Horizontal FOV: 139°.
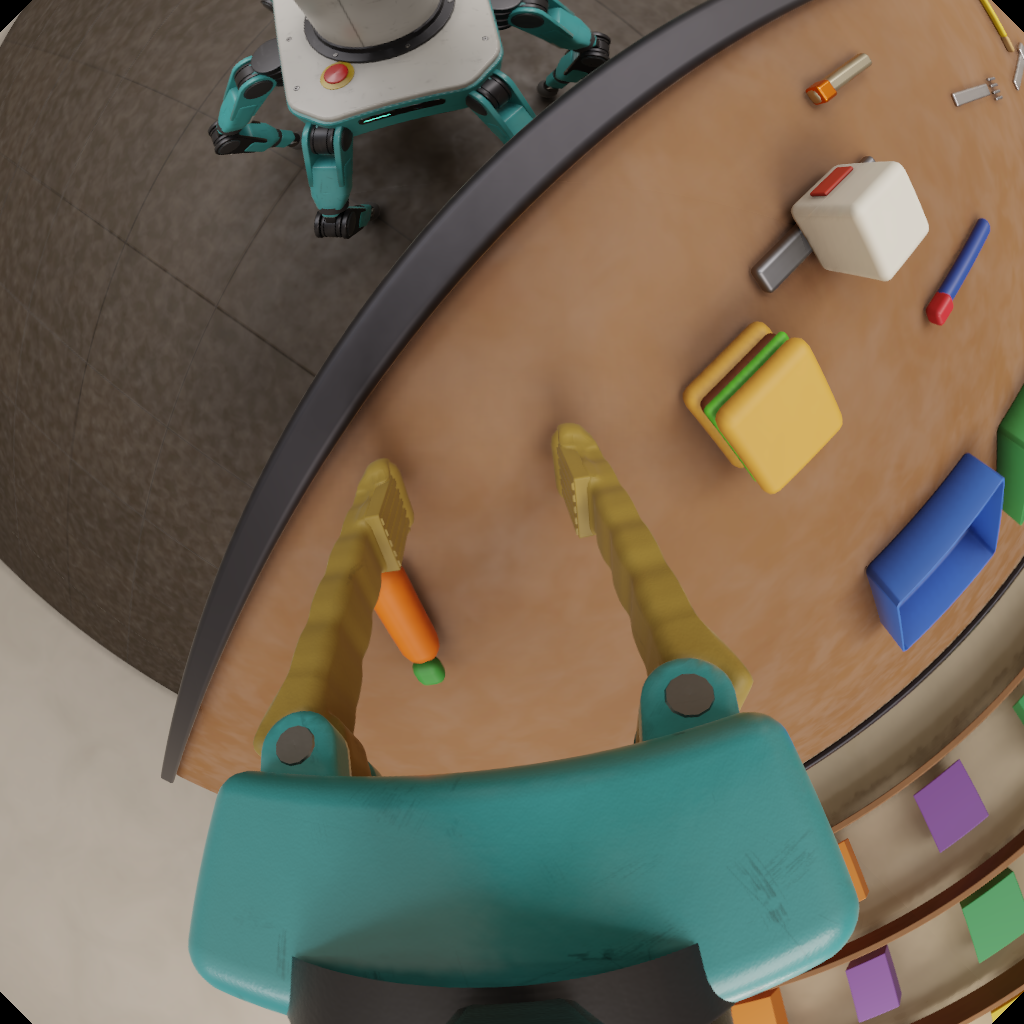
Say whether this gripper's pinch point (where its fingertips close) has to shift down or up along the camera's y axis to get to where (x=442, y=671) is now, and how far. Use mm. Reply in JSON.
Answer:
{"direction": "down", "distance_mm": 111}

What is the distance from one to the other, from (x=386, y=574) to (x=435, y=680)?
8.2 centimetres

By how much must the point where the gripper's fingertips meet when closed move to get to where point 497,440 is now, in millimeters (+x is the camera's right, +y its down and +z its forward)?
(7, -18, 14)

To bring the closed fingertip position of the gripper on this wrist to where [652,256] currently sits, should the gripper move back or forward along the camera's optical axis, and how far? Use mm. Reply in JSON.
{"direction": "back", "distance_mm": 27}

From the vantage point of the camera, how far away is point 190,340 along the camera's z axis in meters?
0.814

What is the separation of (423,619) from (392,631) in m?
0.019

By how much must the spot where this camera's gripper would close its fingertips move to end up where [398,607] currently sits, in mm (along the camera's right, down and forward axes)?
(-45, 64, 33)

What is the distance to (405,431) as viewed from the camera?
0.183 m

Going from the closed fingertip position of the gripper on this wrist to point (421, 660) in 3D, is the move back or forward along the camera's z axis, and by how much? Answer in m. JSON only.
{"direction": "forward", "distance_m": 0.057}

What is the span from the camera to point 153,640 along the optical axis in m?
1.397

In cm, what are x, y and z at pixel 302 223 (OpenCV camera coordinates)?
(-47.5, -65.4, 72.0)

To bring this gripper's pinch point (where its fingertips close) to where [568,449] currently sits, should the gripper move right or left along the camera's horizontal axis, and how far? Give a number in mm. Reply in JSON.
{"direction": "right", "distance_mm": 35}

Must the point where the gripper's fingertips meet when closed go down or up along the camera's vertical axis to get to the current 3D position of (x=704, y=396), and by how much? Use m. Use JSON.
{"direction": "up", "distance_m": 0.037}

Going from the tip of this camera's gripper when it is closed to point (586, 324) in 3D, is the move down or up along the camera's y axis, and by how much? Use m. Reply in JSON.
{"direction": "up", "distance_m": 0.064}

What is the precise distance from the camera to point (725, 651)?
7.5cm

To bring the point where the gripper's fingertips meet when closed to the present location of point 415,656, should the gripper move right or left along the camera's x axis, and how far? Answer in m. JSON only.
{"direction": "left", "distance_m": 0.042}

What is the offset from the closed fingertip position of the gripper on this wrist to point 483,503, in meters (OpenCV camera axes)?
(0.000, 0.010, 0.031)

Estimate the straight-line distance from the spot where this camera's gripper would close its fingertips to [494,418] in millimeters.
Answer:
29

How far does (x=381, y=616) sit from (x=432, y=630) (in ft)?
0.113

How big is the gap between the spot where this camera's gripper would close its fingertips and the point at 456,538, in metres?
0.052
